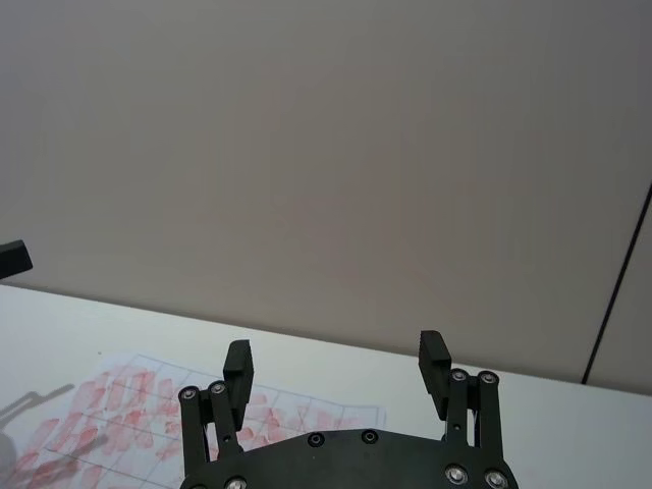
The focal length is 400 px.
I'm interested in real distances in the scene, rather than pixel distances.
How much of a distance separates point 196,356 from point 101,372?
0.303ft

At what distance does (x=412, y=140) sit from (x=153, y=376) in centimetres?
33.8

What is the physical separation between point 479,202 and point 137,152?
35.7cm

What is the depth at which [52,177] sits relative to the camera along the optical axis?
1.575 feet

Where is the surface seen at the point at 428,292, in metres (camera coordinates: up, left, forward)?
(-0.048, -0.101, 0.400)

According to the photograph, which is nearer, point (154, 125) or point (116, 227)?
point (154, 125)

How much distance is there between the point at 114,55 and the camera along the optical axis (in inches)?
15.62

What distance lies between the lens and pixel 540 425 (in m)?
0.354

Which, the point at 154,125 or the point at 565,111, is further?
the point at 154,125

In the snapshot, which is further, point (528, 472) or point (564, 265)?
point (564, 265)

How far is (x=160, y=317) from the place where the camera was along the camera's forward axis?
0.488 metres

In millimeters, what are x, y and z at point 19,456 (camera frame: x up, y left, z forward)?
(-172, 249, 323)

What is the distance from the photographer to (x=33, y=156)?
1.556 feet

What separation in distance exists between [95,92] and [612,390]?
0.604m

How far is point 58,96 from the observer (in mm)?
433

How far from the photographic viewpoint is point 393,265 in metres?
0.400

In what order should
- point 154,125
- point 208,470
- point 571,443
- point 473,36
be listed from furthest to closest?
point 154,125 > point 571,443 > point 473,36 > point 208,470

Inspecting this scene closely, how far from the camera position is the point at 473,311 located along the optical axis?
0.394 meters

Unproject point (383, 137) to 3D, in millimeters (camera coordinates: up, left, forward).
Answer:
(95, -50, 354)

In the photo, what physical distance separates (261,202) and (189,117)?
0.110m

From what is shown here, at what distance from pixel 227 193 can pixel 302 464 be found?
1.175ft

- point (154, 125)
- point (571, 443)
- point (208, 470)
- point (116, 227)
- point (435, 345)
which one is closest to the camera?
point (208, 470)

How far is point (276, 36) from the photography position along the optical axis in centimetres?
34.6
